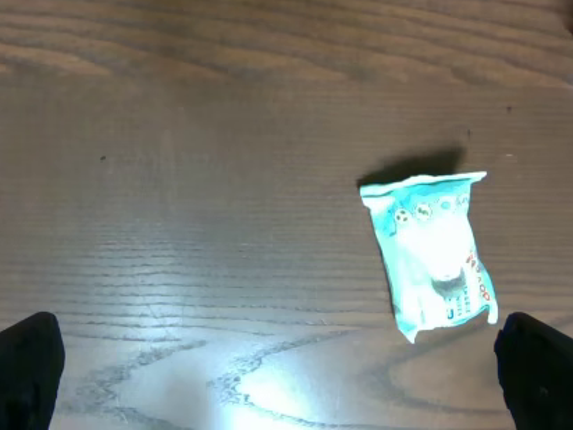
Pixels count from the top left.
[INFO] fingers to the packet forward along the gripper's pointing direction (inches): 7.3
[INFO] the packet sideways correction (inches; use signs: + is right): 4.6
